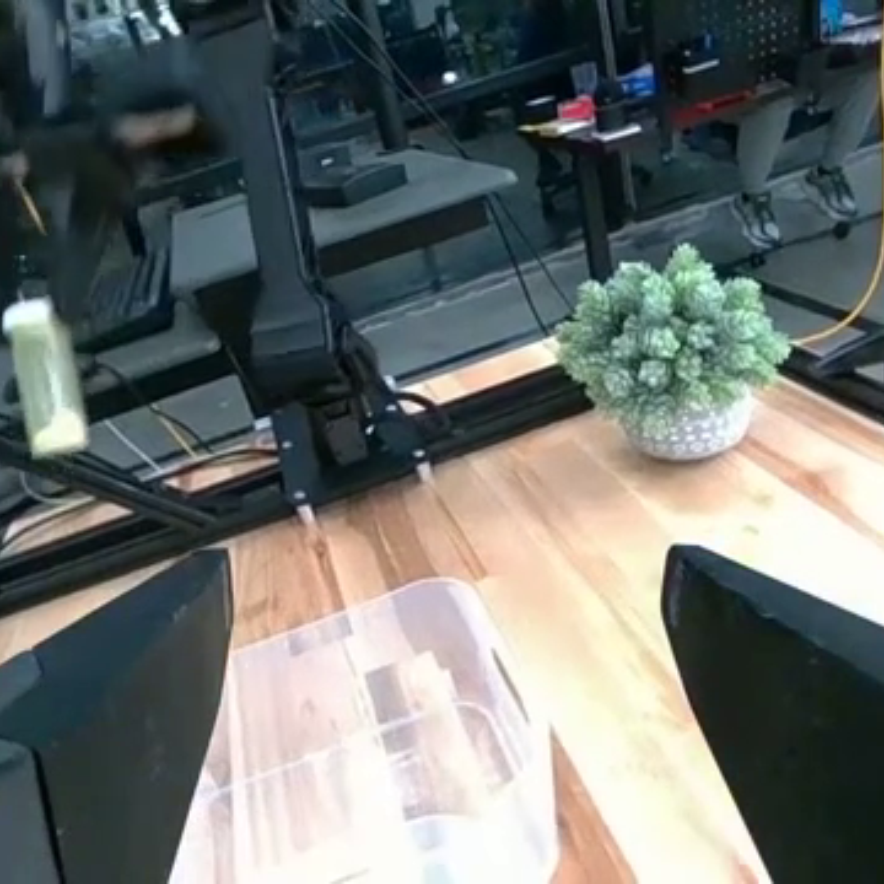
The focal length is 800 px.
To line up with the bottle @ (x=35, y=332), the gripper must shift left.
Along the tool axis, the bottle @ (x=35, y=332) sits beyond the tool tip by 201 mm.
